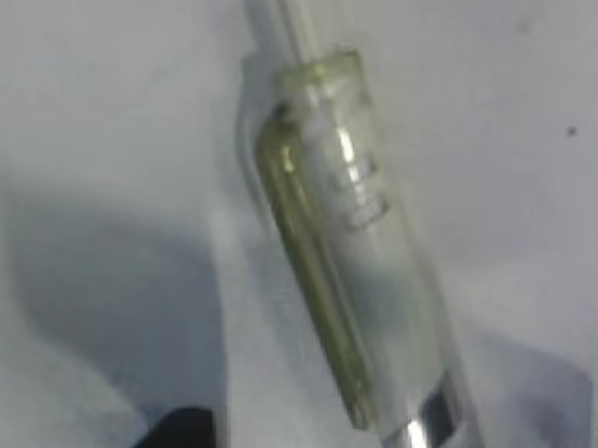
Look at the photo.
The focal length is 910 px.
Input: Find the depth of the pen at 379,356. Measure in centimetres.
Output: 11.0 cm
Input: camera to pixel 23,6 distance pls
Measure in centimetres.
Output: 10.6 cm
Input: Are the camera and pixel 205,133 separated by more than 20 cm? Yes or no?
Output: no
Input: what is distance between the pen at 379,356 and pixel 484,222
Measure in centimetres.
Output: 2.1 cm
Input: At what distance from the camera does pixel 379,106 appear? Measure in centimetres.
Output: 10.7 cm
